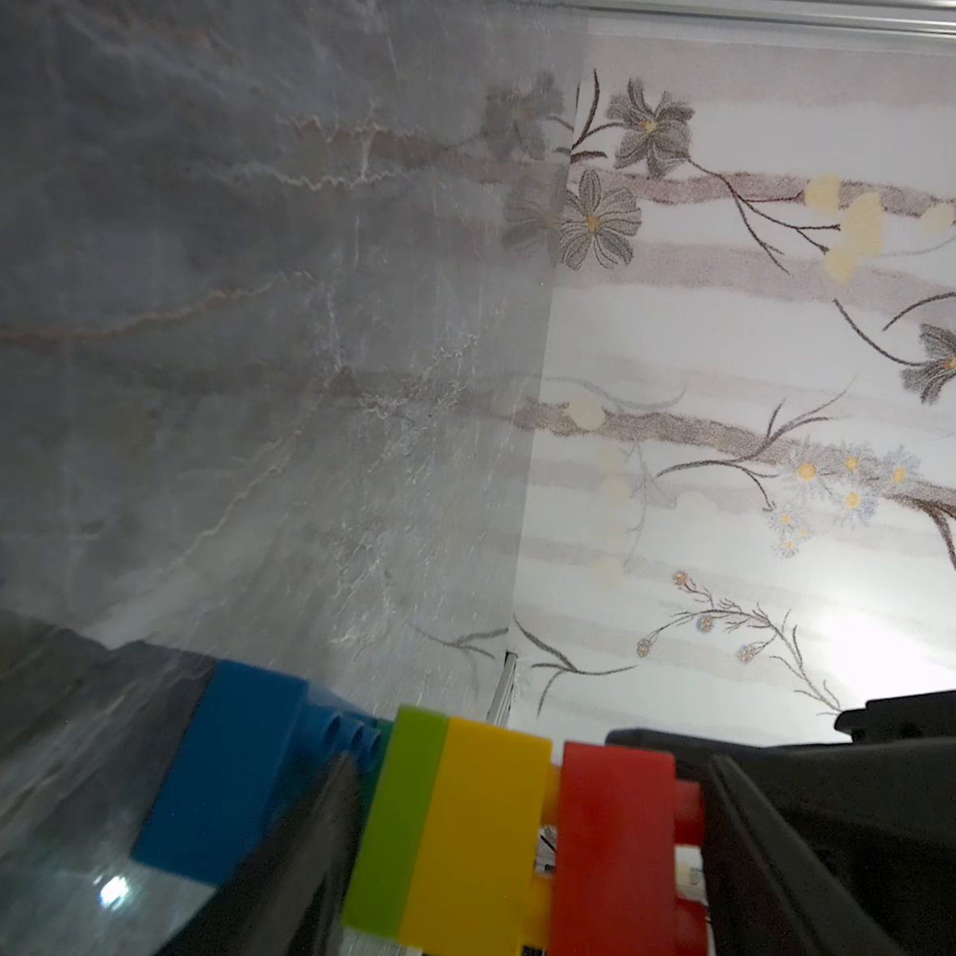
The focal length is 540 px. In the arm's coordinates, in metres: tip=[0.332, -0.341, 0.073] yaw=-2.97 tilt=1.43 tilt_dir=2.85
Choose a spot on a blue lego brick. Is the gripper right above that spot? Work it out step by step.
Blue lego brick: at (272, 724)
Where the gripper would land: (519, 785)
Offset right in the picture ≈ 0.001 m
Offset up in the picture ≈ 0.003 m
Picture right, in the arm's axes = (cos(yaw), sin(yaw)) = (cos(-2.97), sin(-2.97)) = (-0.985, -0.171)
Picture up, in the arm's axes = (-sin(yaw), cos(yaw)) = (0.171, -0.985)
Move = offset right × picture right + offset up × picture up = 0.001 × (-0.985, -0.171) + 0.003 × (0.171, -0.985) = (0.000, -0.003) m
Goal = tip + move = (0.332, -0.341) + (0.000, -0.003) = (0.332, -0.344) m
Length of the move = √(0.000² + (-0.003)²) = 0.003 m
Lined up (within 0.02 m)? 0.003 < 0.02, so yes
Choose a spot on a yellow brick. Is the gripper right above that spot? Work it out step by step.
Yellow brick: at (465, 912)
Where the gripper would land: (519, 785)
Offset right in the picture ≈ -0.018 m
Offset up in the picture ≈ 0.000 m
Picture right, in the arm's axes = (cos(yaw), sin(yaw)) = (cos(-2.97), sin(-2.97)) = (-0.985, -0.171)
Picture up, in the arm's axes = (-sin(yaw), cos(yaw)) = (0.171, -0.985)
Move = offset right × picture right + offset up × picture up = -0.018 × (-0.985, -0.171) + 0.000 × (0.171, -0.985) = (0.018, 0.003) m
Goal = tip + move = (0.332, -0.341) + (0.018, 0.003) = (0.350, -0.338) m
Length of the move = √(0.018² + 0.003²) = 0.018 m
Lined up (within 0.02 m)? 0.018 < 0.02, so yes
